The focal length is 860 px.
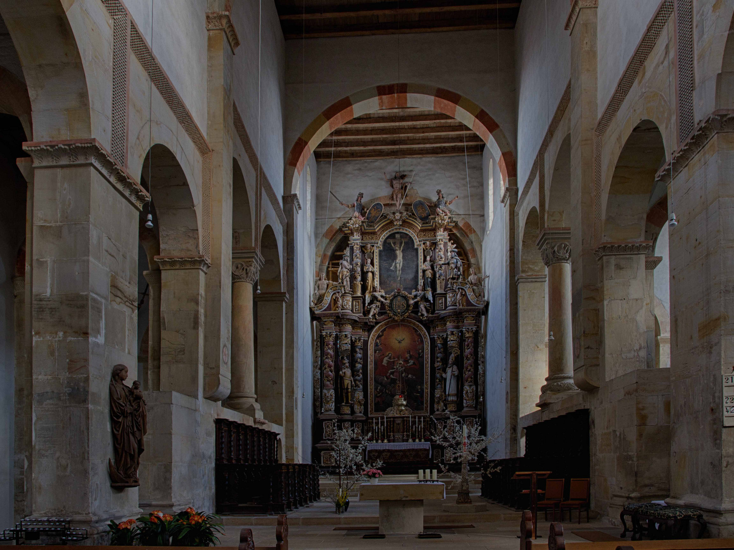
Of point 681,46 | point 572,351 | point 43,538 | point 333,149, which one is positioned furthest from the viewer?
point 333,149

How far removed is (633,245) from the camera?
1179cm

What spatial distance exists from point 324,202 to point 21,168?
20.0m

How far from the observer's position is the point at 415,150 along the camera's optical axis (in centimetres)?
2799

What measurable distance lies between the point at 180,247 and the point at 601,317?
6.25 meters

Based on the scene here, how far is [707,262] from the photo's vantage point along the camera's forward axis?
26.0 feet

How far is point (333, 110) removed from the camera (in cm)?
2143

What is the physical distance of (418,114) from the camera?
84.5 ft

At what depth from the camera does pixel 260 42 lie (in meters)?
17.8

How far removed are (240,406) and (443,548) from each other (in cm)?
805

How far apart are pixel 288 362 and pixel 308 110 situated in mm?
6271

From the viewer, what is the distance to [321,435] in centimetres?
2654

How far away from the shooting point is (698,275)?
818 centimetres

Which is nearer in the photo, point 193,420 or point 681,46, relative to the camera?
point 681,46

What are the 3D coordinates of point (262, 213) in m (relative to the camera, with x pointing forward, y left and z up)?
(17.79, 2.17, 1.28)

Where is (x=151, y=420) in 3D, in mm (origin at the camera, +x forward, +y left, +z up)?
(10829, 2721, -1834)

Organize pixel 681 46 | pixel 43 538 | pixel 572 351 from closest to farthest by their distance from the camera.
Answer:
pixel 43 538
pixel 681 46
pixel 572 351

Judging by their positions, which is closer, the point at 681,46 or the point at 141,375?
the point at 681,46

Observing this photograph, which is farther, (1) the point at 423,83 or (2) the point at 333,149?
(2) the point at 333,149

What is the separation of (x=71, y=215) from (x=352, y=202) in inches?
805

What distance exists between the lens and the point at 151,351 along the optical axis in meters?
15.5

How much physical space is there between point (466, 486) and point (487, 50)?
11.5 meters

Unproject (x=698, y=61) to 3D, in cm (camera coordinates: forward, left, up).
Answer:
(829, -321, 207)
